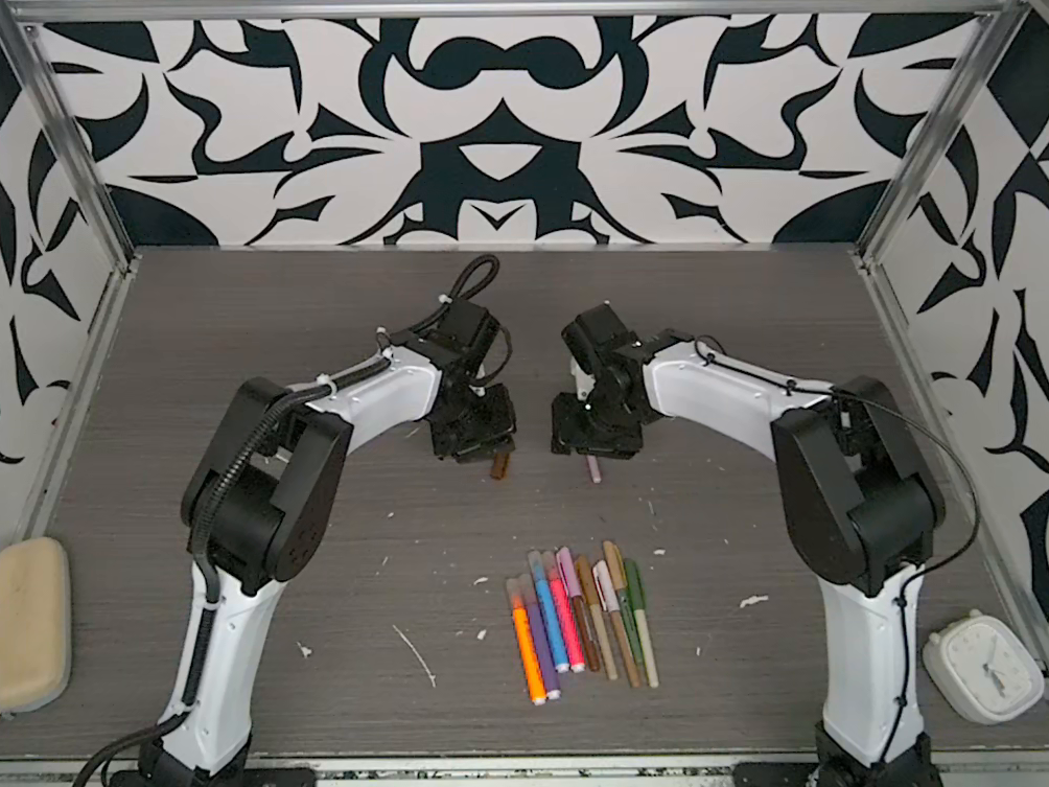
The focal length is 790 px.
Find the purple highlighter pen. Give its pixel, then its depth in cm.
(543, 650), 84.0 cm
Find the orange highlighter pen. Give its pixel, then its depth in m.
(527, 650), 0.841 m
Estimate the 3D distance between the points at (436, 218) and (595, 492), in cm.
50.0
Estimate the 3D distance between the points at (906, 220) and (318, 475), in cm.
103.3
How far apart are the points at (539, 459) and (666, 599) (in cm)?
21.9
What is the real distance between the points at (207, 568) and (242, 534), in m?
0.05
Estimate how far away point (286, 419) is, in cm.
60.8
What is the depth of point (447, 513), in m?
0.95
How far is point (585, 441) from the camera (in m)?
0.90
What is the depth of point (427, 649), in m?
0.85
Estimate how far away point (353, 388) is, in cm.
64.4
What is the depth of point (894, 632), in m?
0.59
